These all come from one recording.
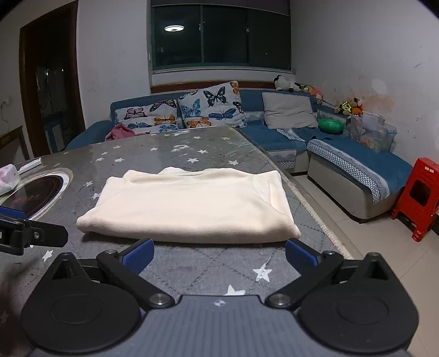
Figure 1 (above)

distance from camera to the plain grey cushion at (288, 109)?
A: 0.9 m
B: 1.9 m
B: 1.9 m
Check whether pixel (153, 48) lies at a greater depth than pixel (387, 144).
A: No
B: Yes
B: Yes
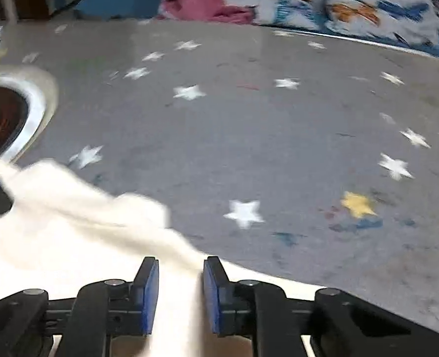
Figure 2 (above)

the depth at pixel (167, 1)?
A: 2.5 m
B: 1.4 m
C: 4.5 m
B: 1.4 m
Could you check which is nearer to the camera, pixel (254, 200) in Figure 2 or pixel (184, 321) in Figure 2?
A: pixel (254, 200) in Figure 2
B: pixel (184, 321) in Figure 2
B: pixel (184, 321) in Figure 2
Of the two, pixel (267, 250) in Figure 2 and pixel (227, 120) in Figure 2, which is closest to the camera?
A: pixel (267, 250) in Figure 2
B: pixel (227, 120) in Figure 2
A: pixel (267, 250) in Figure 2
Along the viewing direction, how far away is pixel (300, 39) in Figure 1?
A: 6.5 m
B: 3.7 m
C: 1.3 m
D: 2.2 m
D: 2.2 m
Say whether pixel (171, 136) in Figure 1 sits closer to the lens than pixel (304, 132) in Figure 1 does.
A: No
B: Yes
B: Yes
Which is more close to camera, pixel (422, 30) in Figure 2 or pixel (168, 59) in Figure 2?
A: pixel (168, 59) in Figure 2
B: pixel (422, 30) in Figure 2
A: pixel (168, 59) in Figure 2
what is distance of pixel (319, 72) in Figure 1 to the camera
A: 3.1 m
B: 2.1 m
B: 2.1 m
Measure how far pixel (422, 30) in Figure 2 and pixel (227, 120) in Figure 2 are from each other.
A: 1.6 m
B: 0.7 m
A: 1.6 m
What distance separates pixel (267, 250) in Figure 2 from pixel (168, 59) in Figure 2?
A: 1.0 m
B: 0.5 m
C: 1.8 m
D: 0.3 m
D: 0.3 m
